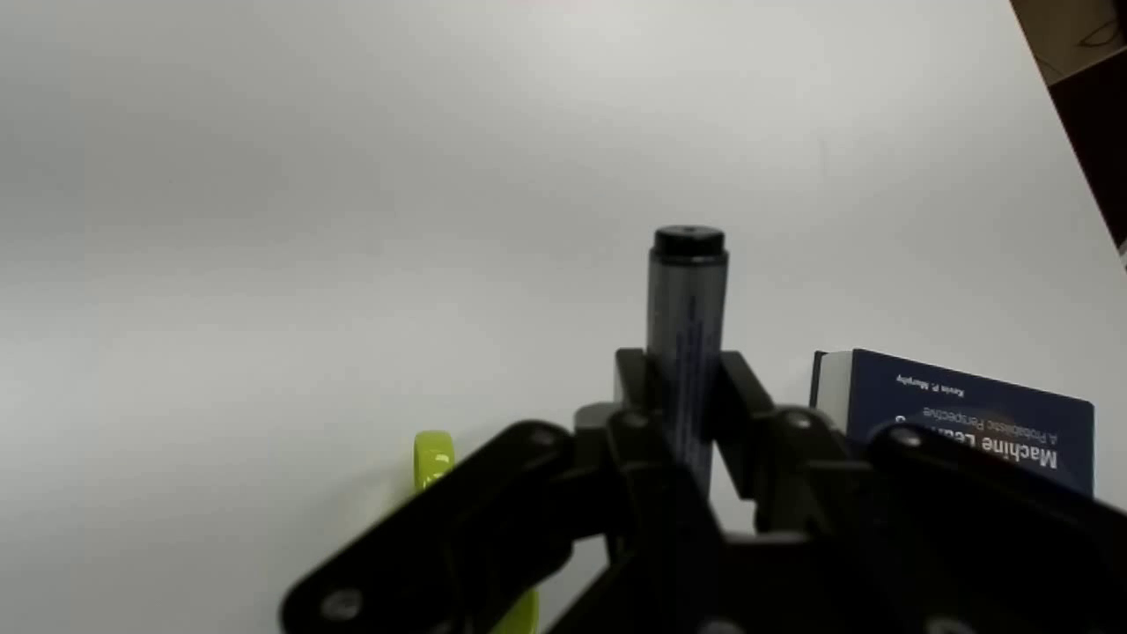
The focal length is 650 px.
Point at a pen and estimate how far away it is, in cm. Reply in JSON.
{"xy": [689, 304], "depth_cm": 15.4}
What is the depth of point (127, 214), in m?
0.359
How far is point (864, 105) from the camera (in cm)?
50.9
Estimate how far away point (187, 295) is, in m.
0.361
